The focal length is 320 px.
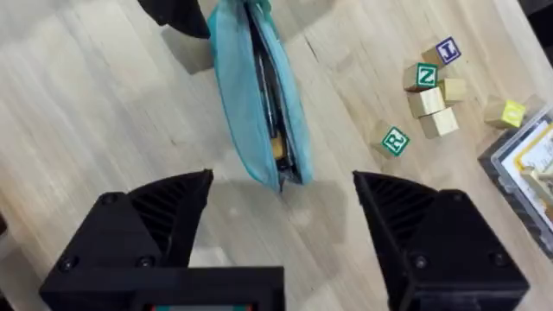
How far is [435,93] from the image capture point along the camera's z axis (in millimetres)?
405

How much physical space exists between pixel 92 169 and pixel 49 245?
0.314 feet

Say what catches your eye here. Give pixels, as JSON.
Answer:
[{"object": "clear plastic box", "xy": [527, 164]}]

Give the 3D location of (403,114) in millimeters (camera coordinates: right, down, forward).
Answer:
(168, -50, 430)

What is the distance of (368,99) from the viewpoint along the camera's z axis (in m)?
0.422

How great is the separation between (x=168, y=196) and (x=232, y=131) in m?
0.218

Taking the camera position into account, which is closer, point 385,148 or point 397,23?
point 385,148

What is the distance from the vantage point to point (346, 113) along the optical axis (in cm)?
41.6

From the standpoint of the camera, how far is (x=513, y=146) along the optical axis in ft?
1.367

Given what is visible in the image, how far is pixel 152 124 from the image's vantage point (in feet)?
1.235

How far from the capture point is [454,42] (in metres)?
0.412

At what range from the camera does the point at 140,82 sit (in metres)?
0.375

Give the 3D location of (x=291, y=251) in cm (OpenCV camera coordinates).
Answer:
(1.4, 12.8, 40.0)

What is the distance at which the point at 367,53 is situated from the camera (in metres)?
0.424

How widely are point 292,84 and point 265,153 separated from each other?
7.7 cm

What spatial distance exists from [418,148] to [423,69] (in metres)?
0.105

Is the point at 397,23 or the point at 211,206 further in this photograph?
the point at 397,23

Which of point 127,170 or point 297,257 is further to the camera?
point 297,257
